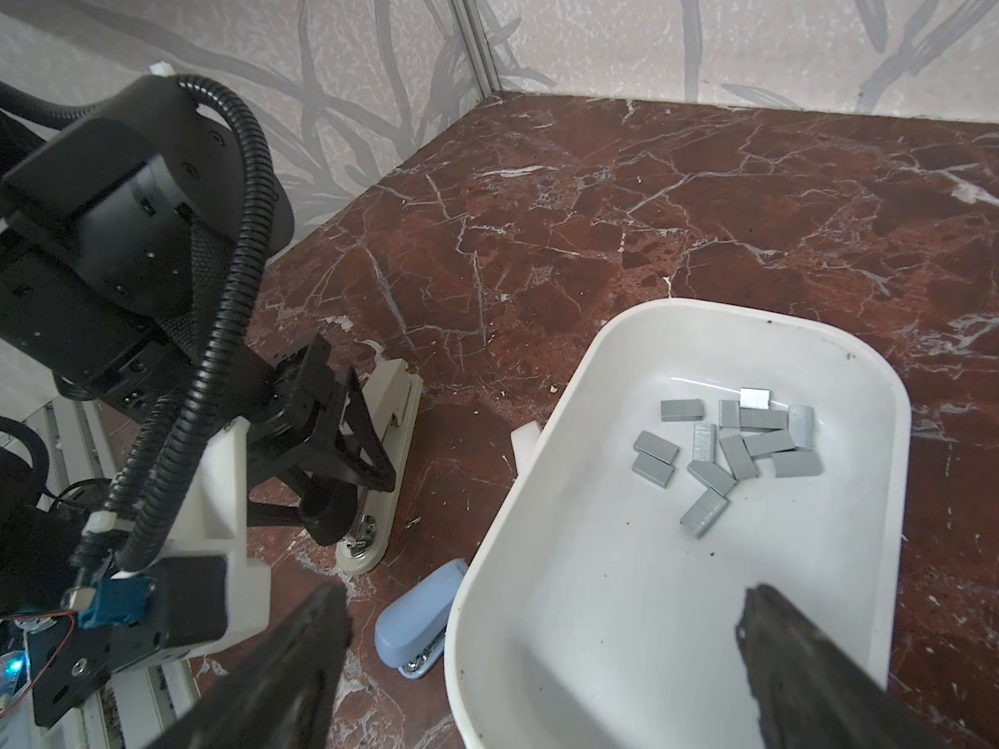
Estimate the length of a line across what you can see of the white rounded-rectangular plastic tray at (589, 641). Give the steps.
Real size ≈ 17.2 cm
Opposite edges: (497, 516), (898, 553)
Size in pixels = √((898 - 497)² + (553 - 516)²) = 403 px
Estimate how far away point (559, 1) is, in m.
0.669
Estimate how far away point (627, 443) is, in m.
0.319
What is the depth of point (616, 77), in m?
0.686
